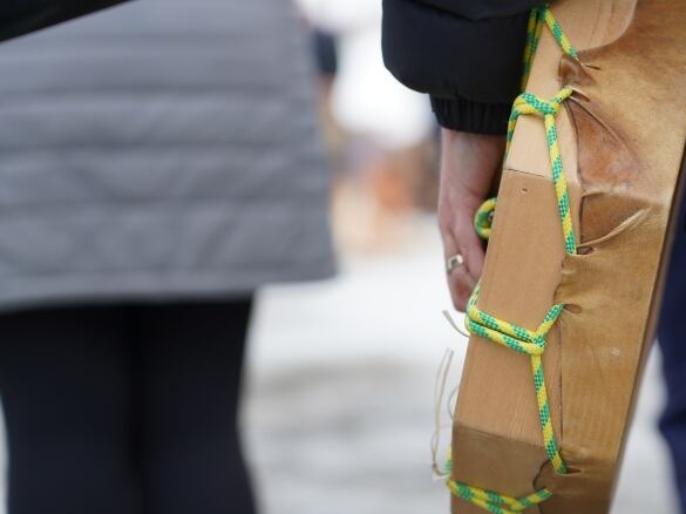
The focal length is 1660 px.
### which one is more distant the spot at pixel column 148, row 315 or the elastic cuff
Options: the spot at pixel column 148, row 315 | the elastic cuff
the spot at pixel column 148, row 315

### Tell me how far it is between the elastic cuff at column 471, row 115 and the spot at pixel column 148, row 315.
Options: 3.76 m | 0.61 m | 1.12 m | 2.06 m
0.61 m

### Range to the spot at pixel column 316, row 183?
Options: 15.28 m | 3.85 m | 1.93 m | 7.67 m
1.93 m

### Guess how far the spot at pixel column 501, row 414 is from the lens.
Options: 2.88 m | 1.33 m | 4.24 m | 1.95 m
1.33 m

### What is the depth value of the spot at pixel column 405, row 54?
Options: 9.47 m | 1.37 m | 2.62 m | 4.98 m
1.37 m

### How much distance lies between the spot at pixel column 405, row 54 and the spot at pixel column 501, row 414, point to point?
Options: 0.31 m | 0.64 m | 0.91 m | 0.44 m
0.31 m

